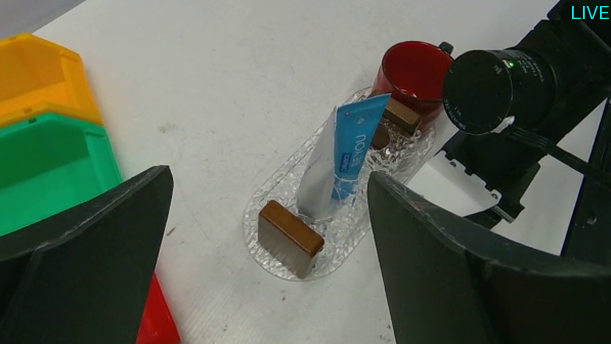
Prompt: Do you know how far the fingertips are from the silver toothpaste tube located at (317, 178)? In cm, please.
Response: 16.4 cm.

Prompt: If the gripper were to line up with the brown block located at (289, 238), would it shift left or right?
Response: Right.

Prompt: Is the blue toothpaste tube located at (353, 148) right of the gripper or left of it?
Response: Right.

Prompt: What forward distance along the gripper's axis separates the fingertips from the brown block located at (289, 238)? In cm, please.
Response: 6.2 cm.

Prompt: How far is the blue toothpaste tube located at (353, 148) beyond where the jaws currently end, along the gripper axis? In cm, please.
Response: 12.8 cm.

